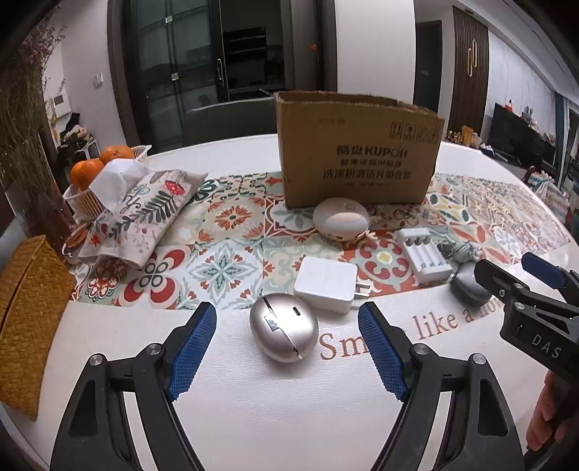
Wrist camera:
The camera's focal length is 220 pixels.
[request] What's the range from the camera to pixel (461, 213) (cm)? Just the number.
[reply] 30.0
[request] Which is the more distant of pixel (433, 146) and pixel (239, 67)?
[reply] pixel (239, 67)
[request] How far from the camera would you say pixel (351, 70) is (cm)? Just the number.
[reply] 106.1
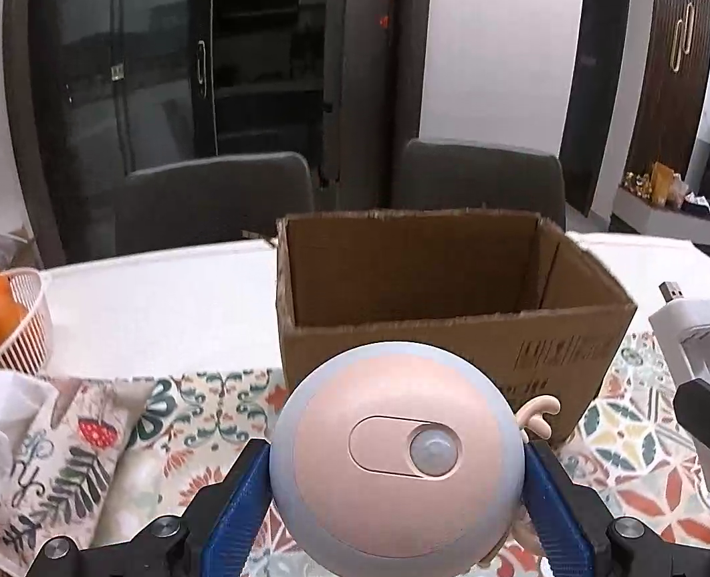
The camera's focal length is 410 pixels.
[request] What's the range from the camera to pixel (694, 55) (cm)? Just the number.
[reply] 177.4
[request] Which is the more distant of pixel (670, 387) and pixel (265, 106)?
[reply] pixel (265, 106)
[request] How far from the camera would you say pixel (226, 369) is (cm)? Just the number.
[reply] 39.5
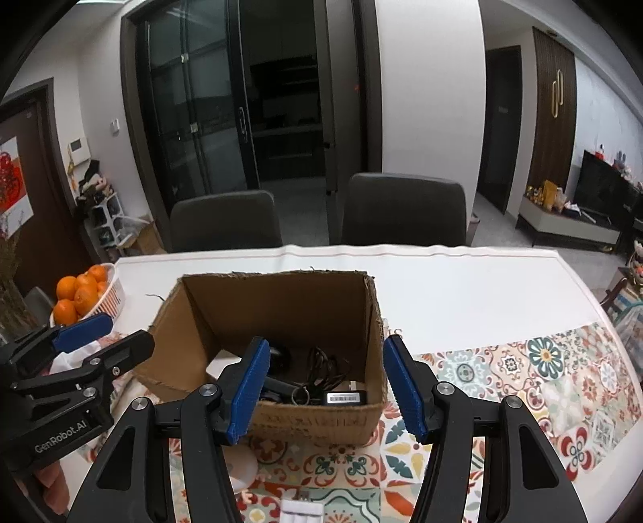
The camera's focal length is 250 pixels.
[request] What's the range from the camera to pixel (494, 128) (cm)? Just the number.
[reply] 215.2
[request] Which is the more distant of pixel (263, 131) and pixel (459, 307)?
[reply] pixel (263, 131)
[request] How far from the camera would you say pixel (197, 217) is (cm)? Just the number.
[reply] 64.5
